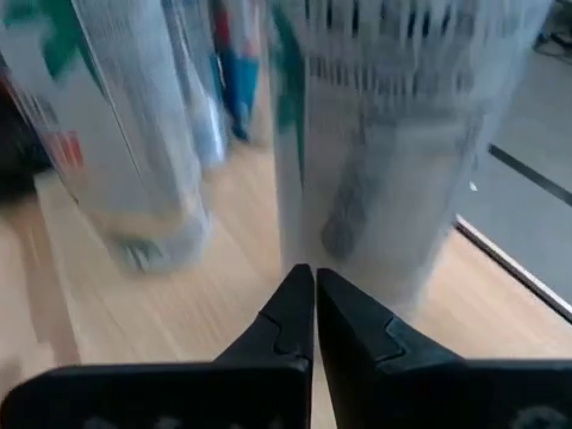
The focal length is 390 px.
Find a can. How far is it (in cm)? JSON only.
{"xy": [84, 49], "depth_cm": 11.2}
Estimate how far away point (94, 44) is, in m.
0.112
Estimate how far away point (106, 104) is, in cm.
12.5
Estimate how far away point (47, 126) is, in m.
0.132
